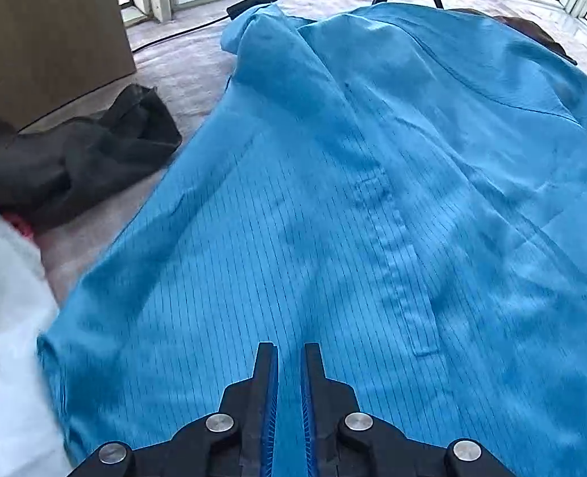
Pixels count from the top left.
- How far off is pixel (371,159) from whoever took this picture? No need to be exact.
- approximately 260 mm
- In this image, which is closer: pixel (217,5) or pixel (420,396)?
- pixel (420,396)
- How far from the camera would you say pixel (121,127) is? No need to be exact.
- approximately 245 mm
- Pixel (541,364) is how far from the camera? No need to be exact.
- approximately 201 mm
